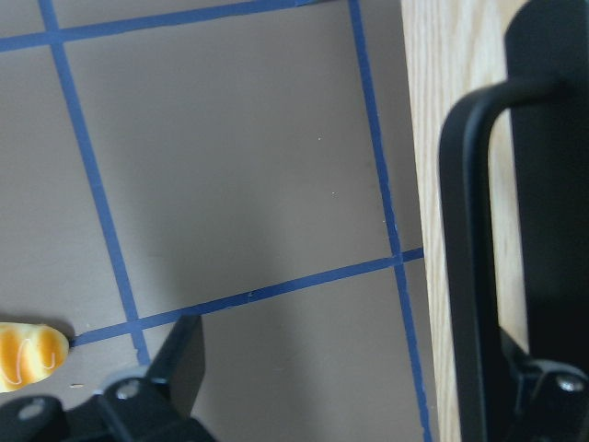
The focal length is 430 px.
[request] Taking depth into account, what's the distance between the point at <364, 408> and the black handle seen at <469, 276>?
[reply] 34 centimetres or so.
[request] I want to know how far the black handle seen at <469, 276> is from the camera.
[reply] Roughly 11 centimetres from the viewpoint.
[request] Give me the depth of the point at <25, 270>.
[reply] Somewhere near 34 centimetres.
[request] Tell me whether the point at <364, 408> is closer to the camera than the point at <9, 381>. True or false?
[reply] false
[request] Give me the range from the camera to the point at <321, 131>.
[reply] Looks like 37 centimetres.
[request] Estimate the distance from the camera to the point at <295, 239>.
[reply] The point at <295, 239> sits about 38 centimetres away.
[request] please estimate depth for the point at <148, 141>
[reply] Roughly 35 centimetres.
